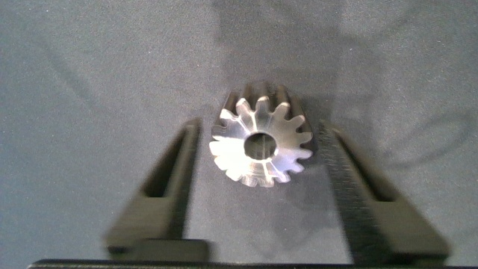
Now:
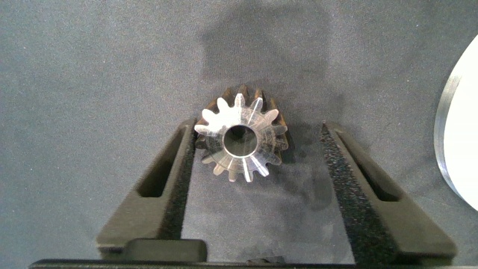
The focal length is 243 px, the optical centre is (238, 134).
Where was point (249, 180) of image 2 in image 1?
moved
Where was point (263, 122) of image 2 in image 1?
moved
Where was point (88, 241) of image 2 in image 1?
[57, 77]
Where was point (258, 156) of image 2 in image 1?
moved
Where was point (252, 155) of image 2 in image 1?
moved
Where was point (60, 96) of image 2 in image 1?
out of view
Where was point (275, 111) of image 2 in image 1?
moved
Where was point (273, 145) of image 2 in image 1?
moved
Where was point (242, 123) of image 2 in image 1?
moved
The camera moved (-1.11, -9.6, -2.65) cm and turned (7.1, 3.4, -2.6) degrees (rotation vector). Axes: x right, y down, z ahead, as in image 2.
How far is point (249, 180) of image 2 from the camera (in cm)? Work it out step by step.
In image 1: it moved, so can't triangulate
Depth by eye: about 11.4 cm
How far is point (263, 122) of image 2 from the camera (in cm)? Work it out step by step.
In image 1: it moved, so can't triangulate
Depth by eye: about 10.5 cm
